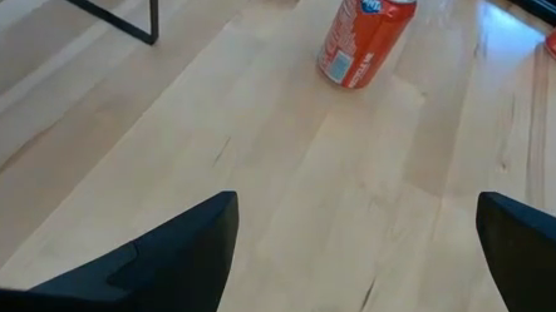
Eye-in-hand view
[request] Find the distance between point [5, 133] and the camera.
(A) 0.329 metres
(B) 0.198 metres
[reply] A
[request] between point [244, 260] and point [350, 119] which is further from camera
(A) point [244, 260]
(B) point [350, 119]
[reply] B
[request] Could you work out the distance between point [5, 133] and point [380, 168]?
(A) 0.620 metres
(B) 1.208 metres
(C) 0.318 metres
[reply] C
